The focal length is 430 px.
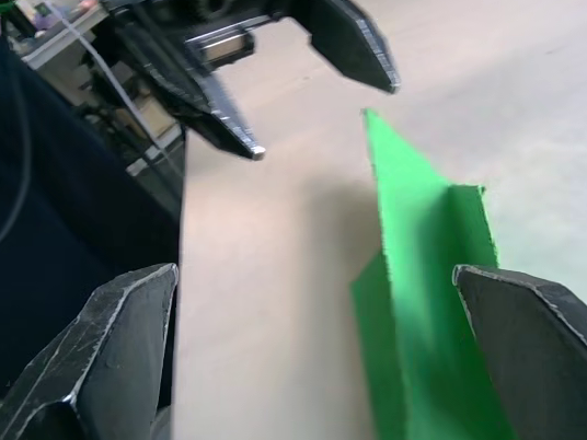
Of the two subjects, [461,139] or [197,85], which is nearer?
[197,85]

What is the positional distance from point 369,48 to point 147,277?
5.09 inches

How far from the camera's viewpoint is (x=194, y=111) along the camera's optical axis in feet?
0.476

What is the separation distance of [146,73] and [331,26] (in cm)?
7.7

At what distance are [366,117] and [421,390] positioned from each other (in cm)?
9.1

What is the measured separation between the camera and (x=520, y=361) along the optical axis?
0.253ft

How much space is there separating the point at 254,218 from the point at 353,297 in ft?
0.269

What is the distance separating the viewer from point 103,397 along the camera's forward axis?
6.3cm

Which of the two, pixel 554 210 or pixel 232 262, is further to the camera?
pixel 232 262

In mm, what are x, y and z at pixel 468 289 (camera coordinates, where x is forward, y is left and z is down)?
(101, -41, 16)

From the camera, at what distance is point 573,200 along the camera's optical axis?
0.487ft

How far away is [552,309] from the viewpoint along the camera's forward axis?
7.0 centimetres

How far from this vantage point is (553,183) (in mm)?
158

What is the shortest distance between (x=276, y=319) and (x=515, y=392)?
10.7 centimetres

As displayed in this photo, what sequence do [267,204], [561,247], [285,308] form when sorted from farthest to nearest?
1. [267,204]
2. [285,308]
3. [561,247]

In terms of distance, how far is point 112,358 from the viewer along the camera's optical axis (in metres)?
0.066

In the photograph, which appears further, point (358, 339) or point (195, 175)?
point (195, 175)

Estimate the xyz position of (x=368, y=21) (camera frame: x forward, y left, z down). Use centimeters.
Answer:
(17.1, -3.0, -7.9)

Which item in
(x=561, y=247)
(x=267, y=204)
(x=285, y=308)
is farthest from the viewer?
(x=267, y=204)

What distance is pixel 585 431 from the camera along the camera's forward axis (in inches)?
2.47

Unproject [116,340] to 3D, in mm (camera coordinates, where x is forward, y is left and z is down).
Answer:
(68, 28, 19)

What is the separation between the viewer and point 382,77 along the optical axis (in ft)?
0.560
